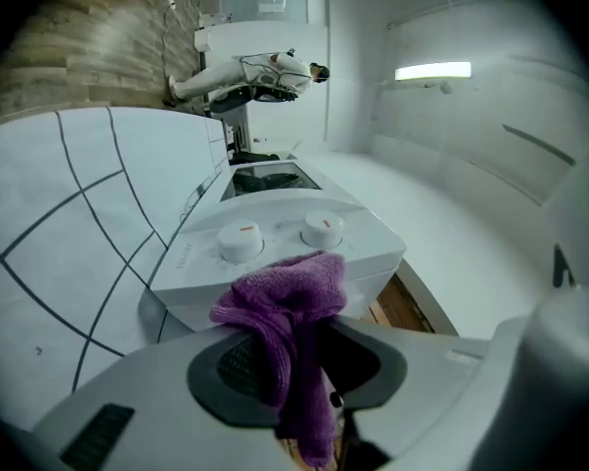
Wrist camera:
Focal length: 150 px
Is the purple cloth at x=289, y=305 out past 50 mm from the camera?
yes

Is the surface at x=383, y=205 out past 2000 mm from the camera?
no

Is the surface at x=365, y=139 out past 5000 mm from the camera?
no

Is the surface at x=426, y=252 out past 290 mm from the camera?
yes

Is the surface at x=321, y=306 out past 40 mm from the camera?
yes

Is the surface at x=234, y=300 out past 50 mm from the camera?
yes

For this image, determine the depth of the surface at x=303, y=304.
93 mm

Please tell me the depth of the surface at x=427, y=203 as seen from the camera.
1044 mm

